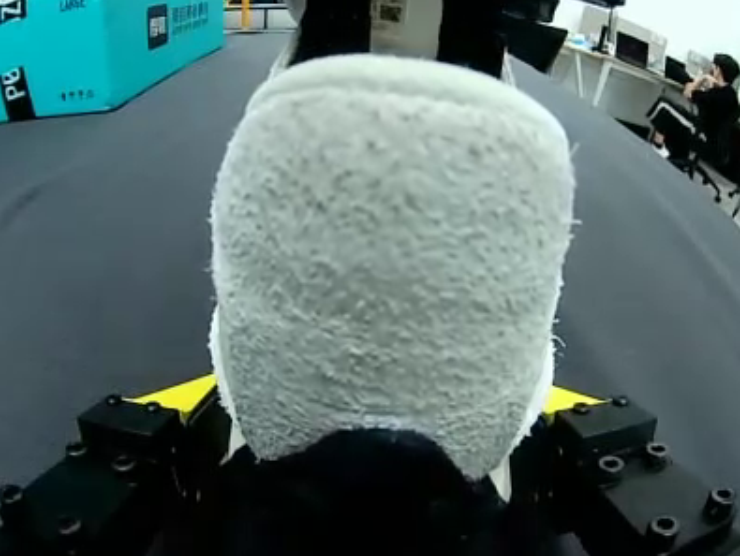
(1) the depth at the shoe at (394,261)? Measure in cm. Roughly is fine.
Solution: The camera is separated from the shoe at (394,261) by 5 cm.
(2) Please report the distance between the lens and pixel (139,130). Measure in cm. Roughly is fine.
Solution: The image puts pixel (139,130) at a depth of 30 cm.
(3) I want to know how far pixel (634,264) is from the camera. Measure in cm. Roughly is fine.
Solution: The image puts pixel (634,264) at a depth of 21 cm.
